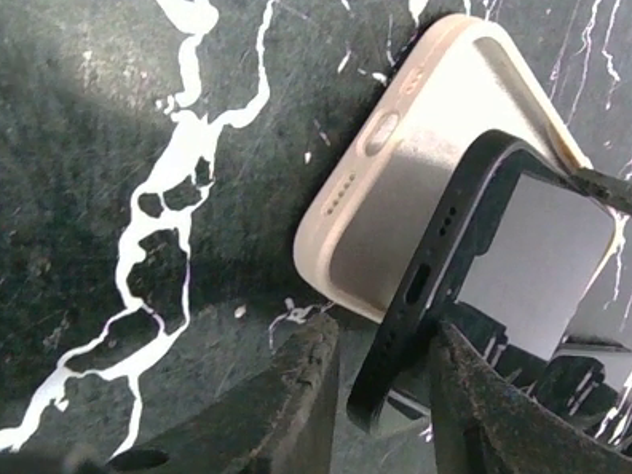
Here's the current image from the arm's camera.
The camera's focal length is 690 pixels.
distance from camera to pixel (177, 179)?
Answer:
Looks like 13.5 centimeters.
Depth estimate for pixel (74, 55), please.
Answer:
Maybe 11.2 centimeters.
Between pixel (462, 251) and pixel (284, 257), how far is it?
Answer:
It comes to 4.1 centimeters.
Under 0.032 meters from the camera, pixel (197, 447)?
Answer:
no
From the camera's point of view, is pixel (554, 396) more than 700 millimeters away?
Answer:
no
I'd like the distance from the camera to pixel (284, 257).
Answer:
Maybe 16.4 centimeters.
